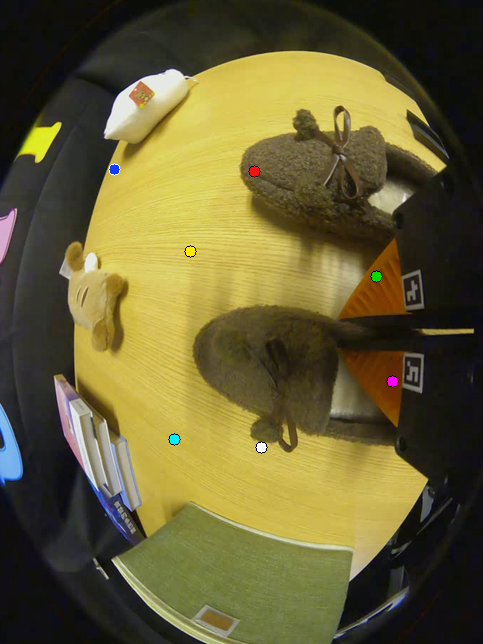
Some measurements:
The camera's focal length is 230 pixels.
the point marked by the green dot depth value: 9.3 cm
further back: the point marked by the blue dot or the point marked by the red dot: the point marked by the blue dot
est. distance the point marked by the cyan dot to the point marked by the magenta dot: 29.3 cm
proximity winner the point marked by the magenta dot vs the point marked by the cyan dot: the point marked by the magenta dot
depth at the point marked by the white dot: 21.0 cm
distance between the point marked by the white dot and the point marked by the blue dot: 64.1 cm
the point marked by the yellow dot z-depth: 25.1 cm
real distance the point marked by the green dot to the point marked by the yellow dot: 22.0 cm
